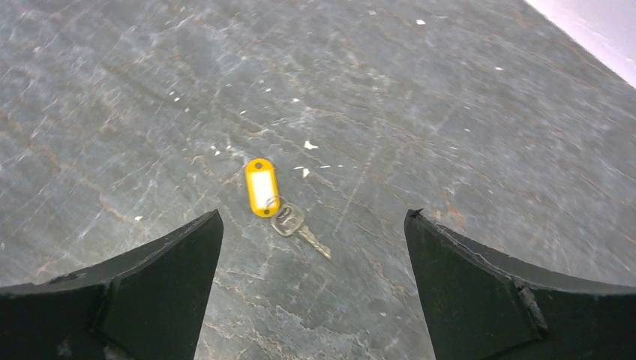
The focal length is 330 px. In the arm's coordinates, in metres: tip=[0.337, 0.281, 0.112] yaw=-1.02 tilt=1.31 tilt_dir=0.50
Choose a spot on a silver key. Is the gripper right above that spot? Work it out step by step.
Silver key: at (288, 220)
Where the gripper would land: (290, 257)
Gap right in the picture ≈ -0.003 m
Gap up in the picture ≈ 0.028 m
Picture right, in the arm's axes = (cos(yaw), sin(yaw)) = (cos(-1.02), sin(-1.02)) = (0.523, -0.852)
Picture up, in the arm's axes = (-sin(yaw), cos(yaw)) = (0.852, 0.523)
Move = gap right × picture right + gap up × picture up = -0.003 × (0.523, -0.852) + 0.028 × (0.852, 0.523) = (0.022, 0.017) m
Target = tip + move = (0.337, 0.281) + (0.022, 0.017) = (0.359, 0.298) m
Length of the move = √(0.022² + 0.017²) = 0.028 m
Lined up (within 0.02 m)? 0.028 ≥ 0.02, so no
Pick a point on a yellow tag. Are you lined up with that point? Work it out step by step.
Yellow tag: at (259, 170)
Where the gripper would land: (290, 257)
Gap right in the picture ≈ -0.027 m
Gap up in the picture ≈ 0.066 m
Picture right, in the arm's axes = (cos(yaw), sin(yaw)) = (cos(-1.02), sin(-1.02)) = (0.523, -0.852)
Picture up, in the arm's axes = (-sin(yaw), cos(yaw)) = (0.852, 0.523)
Move = gap right × picture right + gap up × picture up = -0.027 × (0.523, -0.852) + 0.066 × (0.852, 0.523) = (0.042, 0.058) m
Target = tip + move = (0.337, 0.281) + (0.042, 0.058) = (0.379, 0.339) m
Length of the move = √(0.042² + 0.058²) = 0.072 m
Lined up (within 0.02 m)? 0.072 ≥ 0.02, so no
